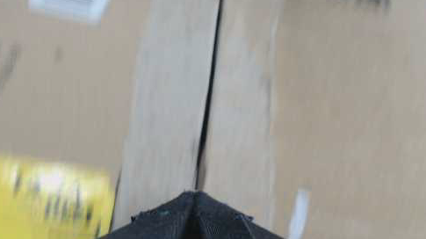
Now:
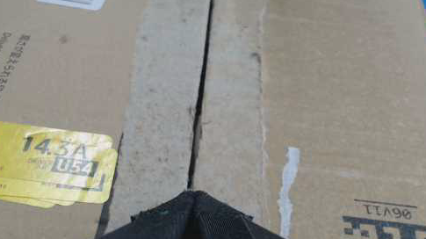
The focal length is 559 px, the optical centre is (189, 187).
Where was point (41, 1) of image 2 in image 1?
[36, 7]
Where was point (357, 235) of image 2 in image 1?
out of view
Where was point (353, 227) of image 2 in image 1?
out of view
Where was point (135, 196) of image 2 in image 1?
out of view
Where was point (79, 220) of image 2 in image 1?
out of view
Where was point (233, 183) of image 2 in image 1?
out of view
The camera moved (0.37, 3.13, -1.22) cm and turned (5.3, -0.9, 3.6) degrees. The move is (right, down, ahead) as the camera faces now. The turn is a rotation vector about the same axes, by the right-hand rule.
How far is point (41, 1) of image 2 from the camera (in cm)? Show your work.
Match in image 1: (36, 7)
Lens distortion: small
Without the rotation = (36, 7) rotated by (-5.3, 0.9, -3.6) degrees = (40, 72)
Shift in y = 72 − 1 = 71 px
Pixels from centre = 72 − 187 = -115 px
Depth = (focal length × move down − pixels from centre × move ahead) ÷ shift = (559 × 3.13 − (-115) × (-1.22)) ÷ 71 = (1749.67 − 140.3) ÷ 71 = 1609.37 ÷ 71 = 22.7 cm
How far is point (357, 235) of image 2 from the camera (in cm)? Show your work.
Match in image 1: out of view, so can't triangulate
Depth by eye ≈ 17.4 cm
